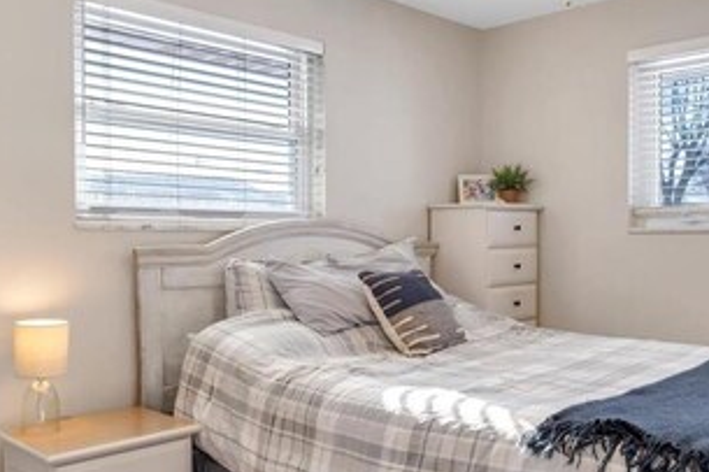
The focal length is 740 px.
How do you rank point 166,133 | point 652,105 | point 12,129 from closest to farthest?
point 12,129 → point 166,133 → point 652,105

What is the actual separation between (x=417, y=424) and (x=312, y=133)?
6.69 ft

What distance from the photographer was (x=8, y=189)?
8.77 ft

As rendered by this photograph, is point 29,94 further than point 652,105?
No

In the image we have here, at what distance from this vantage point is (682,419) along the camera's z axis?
1719 mm

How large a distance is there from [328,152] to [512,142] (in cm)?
133

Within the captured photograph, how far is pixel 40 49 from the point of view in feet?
9.08

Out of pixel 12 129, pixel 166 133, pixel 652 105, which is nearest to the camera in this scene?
pixel 12 129

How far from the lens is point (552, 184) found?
4.27m

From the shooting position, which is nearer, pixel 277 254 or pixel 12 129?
pixel 12 129

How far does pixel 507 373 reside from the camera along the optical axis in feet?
8.15

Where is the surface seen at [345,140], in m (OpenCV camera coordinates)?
(-0.04, -0.49, 3.83)

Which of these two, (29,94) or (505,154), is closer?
(29,94)

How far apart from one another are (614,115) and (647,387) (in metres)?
2.20

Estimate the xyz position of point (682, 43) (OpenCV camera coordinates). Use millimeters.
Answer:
(1682, -986, 3713)

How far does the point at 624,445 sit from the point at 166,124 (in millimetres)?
2311

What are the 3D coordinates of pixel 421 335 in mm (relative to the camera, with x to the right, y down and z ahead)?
(276, 405, 2956)

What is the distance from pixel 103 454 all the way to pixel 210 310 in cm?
87

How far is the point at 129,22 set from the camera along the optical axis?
3.07 meters

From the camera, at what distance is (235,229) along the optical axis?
3.36 meters

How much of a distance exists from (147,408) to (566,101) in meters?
2.80

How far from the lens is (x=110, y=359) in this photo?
2.91m

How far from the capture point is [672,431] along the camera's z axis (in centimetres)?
162
